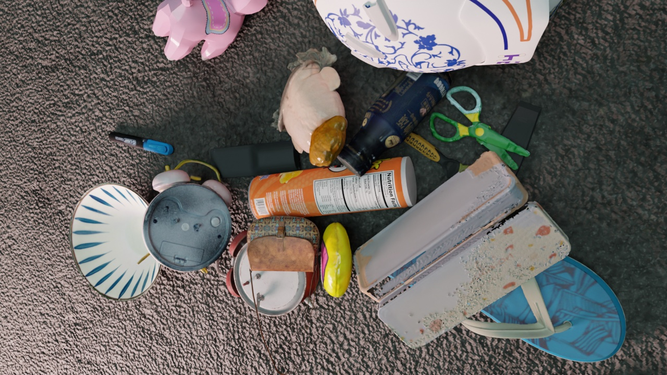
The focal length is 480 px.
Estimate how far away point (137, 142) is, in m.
0.741
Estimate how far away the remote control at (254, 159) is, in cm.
67.8
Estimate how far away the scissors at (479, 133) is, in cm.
56.3
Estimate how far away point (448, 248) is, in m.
0.498
